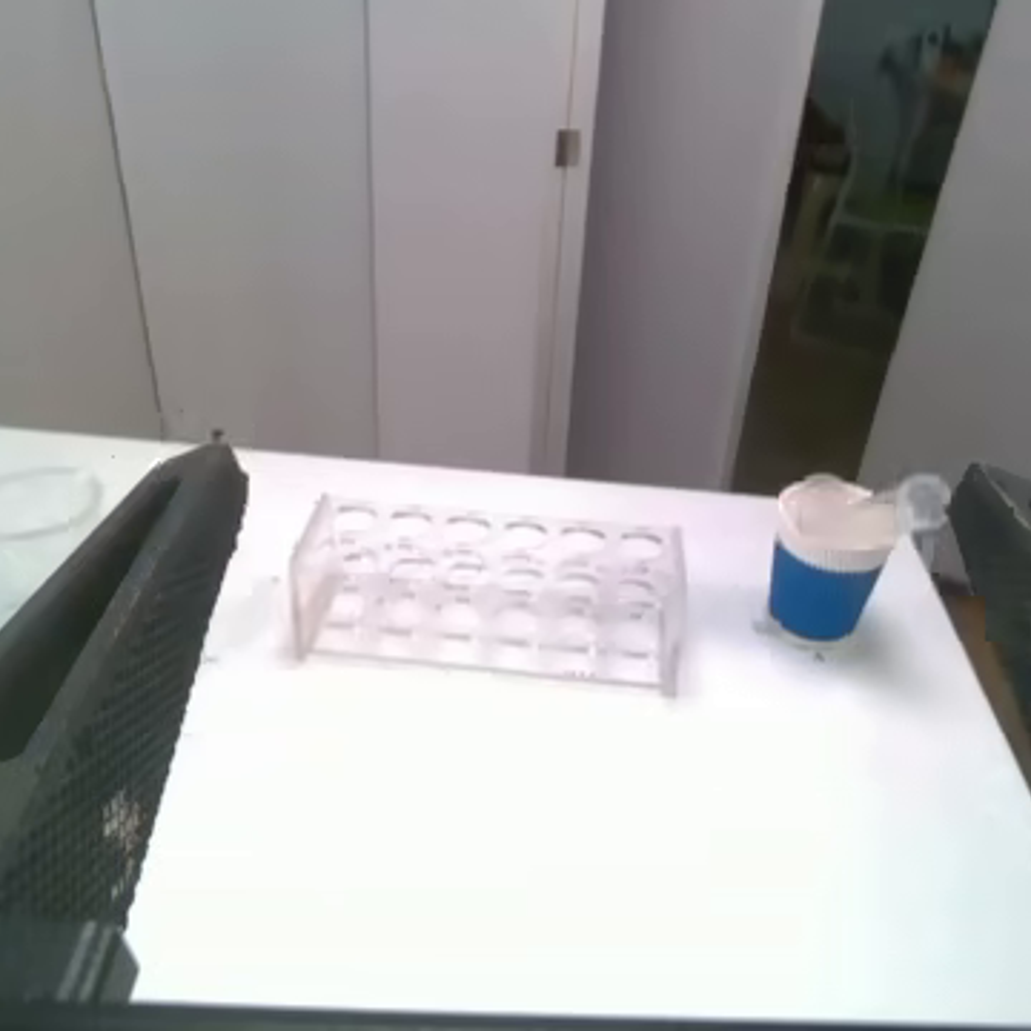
What would you say the width of the blue-banded white paper cup at column 834, row 539 is? No need to be exact. Say it as you would aloud.

three inches

What's the end-to-end length of the blue-banded white paper cup at column 834, row 539? No need to be exact. Say it as you would aloud.

four inches

